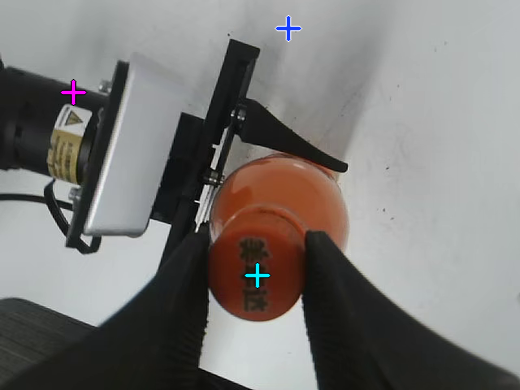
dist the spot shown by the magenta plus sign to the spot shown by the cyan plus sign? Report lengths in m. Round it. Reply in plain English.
Between the spot shown by the magenta plus sign and the spot shown by the cyan plus sign, the distance is 0.16 m.

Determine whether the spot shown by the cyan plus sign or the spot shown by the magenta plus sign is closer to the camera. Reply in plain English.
Comparing the spot shown by the cyan plus sign and the spot shown by the magenta plus sign, the smaller distance from the camera belongs to the spot shown by the cyan plus sign.

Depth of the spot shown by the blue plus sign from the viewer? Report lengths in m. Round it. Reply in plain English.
The spot shown by the blue plus sign sits 0.34 m from the camera.

